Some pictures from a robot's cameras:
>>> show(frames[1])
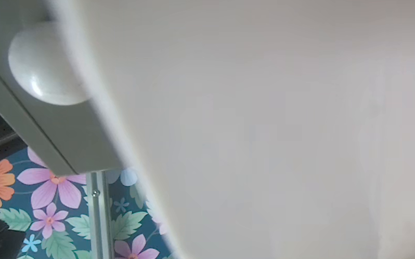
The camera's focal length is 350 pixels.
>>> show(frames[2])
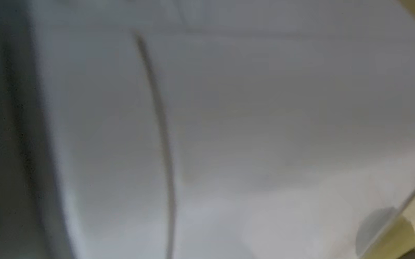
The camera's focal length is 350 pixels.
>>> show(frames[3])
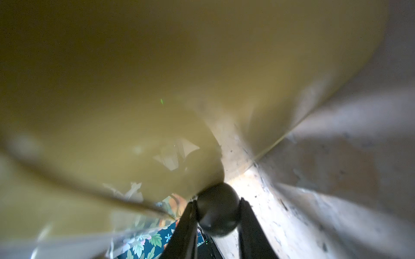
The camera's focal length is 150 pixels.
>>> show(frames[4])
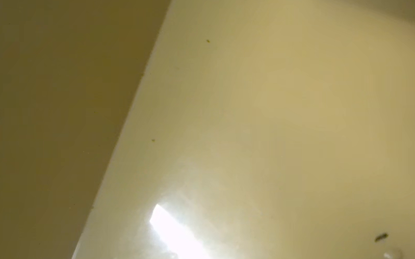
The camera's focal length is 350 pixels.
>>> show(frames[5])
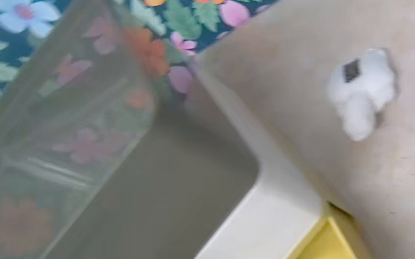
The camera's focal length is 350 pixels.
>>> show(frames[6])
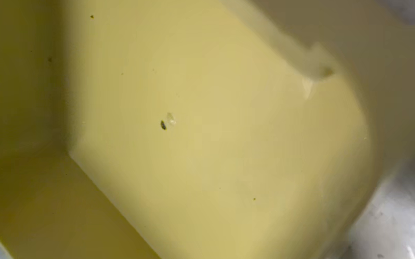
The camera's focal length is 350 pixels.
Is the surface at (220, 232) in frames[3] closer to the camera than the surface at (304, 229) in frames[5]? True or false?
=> true
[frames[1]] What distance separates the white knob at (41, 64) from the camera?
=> 15.8 centimeters
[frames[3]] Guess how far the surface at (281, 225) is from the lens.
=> 9.8 centimeters
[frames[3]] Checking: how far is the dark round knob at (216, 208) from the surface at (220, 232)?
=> 1.2 centimeters
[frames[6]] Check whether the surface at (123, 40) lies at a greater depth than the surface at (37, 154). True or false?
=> false
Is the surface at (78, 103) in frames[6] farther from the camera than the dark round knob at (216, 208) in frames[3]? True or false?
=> true
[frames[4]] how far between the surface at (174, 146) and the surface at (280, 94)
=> 3.8 centimeters
